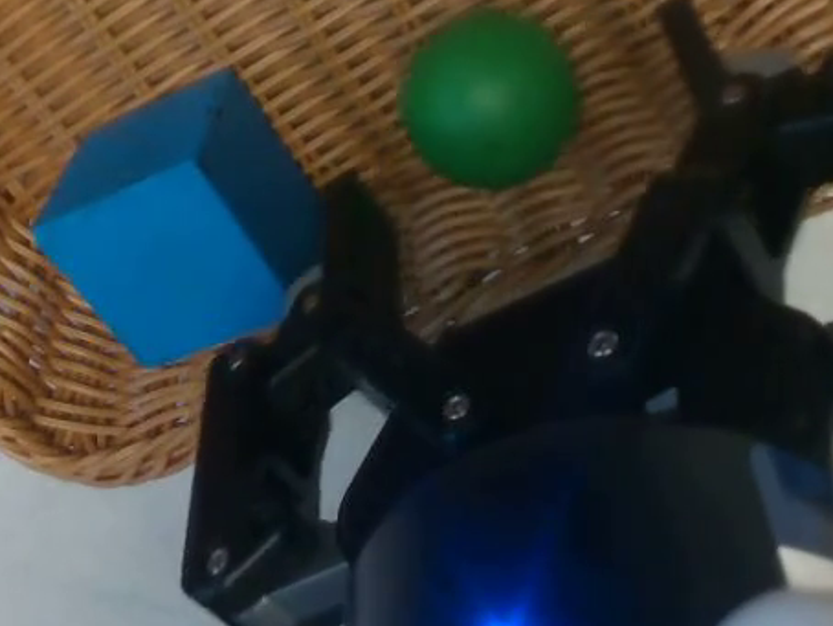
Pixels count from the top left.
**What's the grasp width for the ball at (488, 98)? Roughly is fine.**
My estimate is 4 cm.

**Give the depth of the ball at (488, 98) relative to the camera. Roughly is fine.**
I'd estimate 27 cm.

